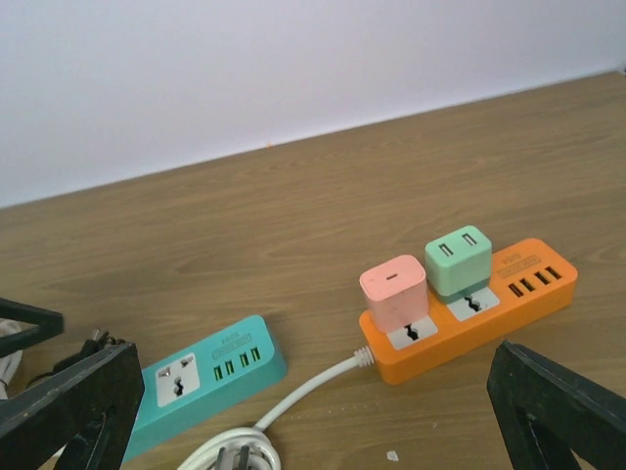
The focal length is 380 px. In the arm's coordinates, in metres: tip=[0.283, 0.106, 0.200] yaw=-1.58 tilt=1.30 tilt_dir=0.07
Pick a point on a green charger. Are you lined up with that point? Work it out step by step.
Green charger: at (457, 257)
Spot straight below the gripper: below the image
Gap right in the image ≈ 0.067 m
Gap up in the image ≈ 0.130 m
Image right, in the arm's axes = (cos(yaw), sin(yaw)) = (cos(-1.58), sin(-1.58)) = (-0.009, -1.000)
Image up, in the arm's axes = (-sin(yaw), cos(yaw)) = (1.000, -0.009)
Move = gap right × image right + gap up × image up = 0.067 × (-0.009, -1.000) + 0.130 × (1.000, -0.009) = (0.129, -0.068) m
Goal = tip + move = (0.283, 0.106) + (0.129, -0.068) = (0.412, 0.038) m
Distance to move = √(0.129² + (-0.068)²) = 0.146 m
Lined up (within 0.02 m)? 0.146 ≥ 0.02, so no
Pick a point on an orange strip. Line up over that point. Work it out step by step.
Orange strip: at (489, 317)
Spot straight below the gripper: below the image
Gap right in the image ≈ 0.082 m
Gap up in the image ≈ 0.109 m
Image right, in the arm's axes = (cos(yaw), sin(yaw)) = (cos(-1.58), sin(-1.58)) = (-0.009, -1.000)
Image up, in the arm's axes = (-sin(yaw), cos(yaw)) = (1.000, -0.009)
Move = gap right × image right + gap up × image up = 0.082 × (-0.009, -1.000) + 0.109 × (1.000, -0.009) = (0.108, -0.083) m
Goal = tip + move = (0.283, 0.106) + (0.108, -0.083) = (0.391, 0.023) m
Distance to move = √(0.108² + (-0.083)²) = 0.136 m
Lined up before moving (within 0.02 m)? 0.136 ≥ 0.02, so no
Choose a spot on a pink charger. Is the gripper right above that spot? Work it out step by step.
Pink charger: at (392, 291)
Spot straight below the gripper: below the image
Gap right in the image ≈ 0.021 m
Gap up in the image ≈ 0.112 m
Image right, in the arm's axes = (cos(yaw), sin(yaw)) = (cos(-1.58), sin(-1.58)) = (-0.009, -1.000)
Image up, in the arm's axes = (-sin(yaw), cos(yaw)) = (1.000, -0.009)
Move = gap right × image right + gap up × image up = 0.021 × (-0.009, -1.000) + 0.112 × (1.000, -0.009) = (0.112, -0.022) m
Goal = tip + move = (0.283, 0.106) + (0.112, -0.022) = (0.395, 0.084) m
Distance to move = √(0.112² + (-0.022)²) = 0.114 m
Lined up (within 0.02 m)? 0.114 ≥ 0.02, so no
